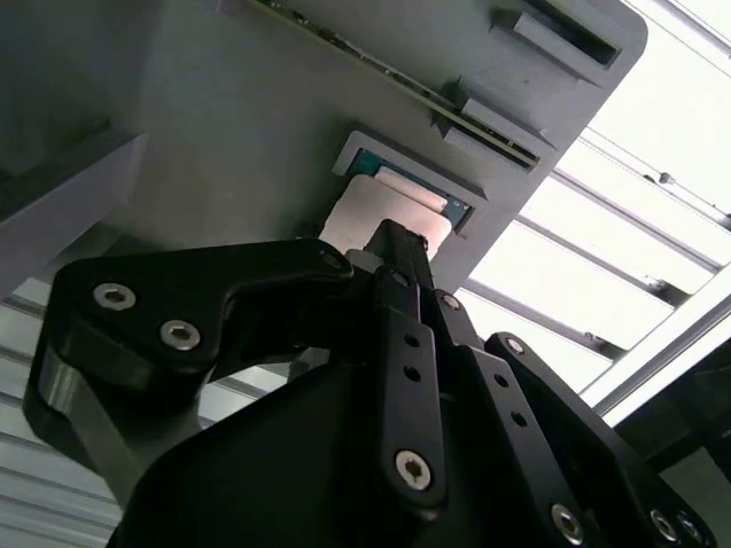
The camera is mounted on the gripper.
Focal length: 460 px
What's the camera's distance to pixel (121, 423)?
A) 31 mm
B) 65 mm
B
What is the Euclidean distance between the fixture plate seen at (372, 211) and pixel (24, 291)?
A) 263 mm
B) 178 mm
B
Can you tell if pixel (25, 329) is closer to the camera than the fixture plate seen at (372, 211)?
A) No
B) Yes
A
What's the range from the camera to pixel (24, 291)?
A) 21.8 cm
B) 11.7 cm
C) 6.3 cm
A
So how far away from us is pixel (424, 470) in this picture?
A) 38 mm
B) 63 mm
B
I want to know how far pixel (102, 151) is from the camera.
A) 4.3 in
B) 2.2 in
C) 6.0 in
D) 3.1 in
C
